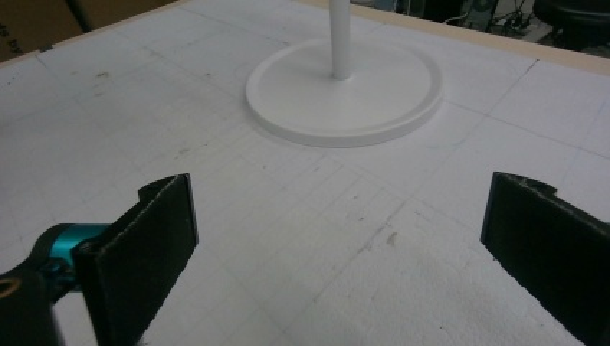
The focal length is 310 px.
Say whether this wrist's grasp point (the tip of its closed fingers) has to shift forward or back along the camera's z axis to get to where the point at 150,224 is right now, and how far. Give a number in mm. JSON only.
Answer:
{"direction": "back", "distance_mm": 43}

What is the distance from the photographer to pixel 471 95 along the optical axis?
30.6cm

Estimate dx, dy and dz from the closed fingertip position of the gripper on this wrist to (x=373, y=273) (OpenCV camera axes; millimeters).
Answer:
(33, 54, 77)

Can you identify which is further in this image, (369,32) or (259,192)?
(369,32)

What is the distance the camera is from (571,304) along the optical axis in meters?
0.067

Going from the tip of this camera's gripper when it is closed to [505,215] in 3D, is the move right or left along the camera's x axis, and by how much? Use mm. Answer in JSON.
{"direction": "right", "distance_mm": 43}

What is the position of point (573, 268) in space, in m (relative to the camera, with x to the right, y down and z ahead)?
(0.057, 0.020, 0.066)

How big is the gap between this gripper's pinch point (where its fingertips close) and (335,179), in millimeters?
134

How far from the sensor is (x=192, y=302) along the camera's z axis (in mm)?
188

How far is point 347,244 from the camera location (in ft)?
0.672

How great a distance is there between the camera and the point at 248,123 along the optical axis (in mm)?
310

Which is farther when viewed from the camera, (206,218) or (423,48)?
(423,48)

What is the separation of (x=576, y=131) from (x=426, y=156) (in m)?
0.127

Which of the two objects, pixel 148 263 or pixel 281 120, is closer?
pixel 148 263

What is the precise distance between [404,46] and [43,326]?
39.7cm

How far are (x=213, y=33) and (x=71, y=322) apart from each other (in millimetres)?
430

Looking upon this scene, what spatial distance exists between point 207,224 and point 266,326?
0.287 feet

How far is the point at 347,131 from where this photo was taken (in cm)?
26.9

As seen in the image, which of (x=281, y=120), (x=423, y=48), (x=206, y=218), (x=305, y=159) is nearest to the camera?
(x=206, y=218)

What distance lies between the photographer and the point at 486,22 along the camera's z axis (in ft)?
4.728

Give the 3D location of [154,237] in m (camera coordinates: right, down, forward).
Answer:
(-0.034, 0.015, 0.071)

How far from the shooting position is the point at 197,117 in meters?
0.327

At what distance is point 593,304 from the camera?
0.205 feet

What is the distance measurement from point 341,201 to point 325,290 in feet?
0.225

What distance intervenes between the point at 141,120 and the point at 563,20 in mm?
1158

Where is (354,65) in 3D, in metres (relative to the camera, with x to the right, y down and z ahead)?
(0.056, -0.119, 0.349)

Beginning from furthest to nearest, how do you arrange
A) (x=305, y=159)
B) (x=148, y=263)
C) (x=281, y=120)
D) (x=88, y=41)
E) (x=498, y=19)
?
(x=498, y=19) → (x=88, y=41) → (x=281, y=120) → (x=305, y=159) → (x=148, y=263)
